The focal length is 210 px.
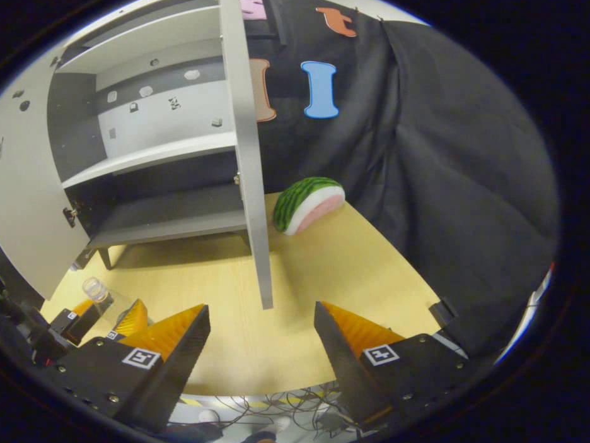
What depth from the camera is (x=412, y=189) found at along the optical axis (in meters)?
0.85

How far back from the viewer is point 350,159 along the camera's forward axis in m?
0.84

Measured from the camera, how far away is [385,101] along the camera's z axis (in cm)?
69.2

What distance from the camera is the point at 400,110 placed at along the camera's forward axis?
71.1 cm

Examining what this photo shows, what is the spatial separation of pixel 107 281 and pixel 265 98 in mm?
853

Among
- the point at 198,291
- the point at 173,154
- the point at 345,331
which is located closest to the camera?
the point at 345,331

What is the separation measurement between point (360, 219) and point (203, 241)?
0.52m

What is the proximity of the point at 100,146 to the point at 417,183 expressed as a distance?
1295mm

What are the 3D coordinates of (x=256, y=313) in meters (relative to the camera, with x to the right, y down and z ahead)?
(-0.071, 0.214, 0.368)

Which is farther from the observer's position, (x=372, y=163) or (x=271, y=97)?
(x=372, y=163)

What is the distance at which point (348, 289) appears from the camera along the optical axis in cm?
42.8

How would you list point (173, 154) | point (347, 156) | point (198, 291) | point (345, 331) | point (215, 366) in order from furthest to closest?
point (347, 156)
point (198, 291)
point (173, 154)
point (215, 366)
point (345, 331)

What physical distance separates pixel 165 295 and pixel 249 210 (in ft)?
1.31

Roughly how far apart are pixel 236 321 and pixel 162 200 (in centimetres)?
49.6

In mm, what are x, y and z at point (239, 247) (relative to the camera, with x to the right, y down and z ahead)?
(-156, 84, 547)

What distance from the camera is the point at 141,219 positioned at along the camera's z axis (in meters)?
0.47

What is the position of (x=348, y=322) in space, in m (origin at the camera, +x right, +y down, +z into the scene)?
(0.038, 0.073, 0.114)

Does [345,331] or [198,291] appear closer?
[345,331]

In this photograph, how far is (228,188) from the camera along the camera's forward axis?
62.1 centimetres

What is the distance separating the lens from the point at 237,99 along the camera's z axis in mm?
110

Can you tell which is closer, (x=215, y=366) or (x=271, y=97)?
(x=215, y=366)

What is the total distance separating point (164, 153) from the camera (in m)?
0.31

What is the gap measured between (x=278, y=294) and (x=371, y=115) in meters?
0.85
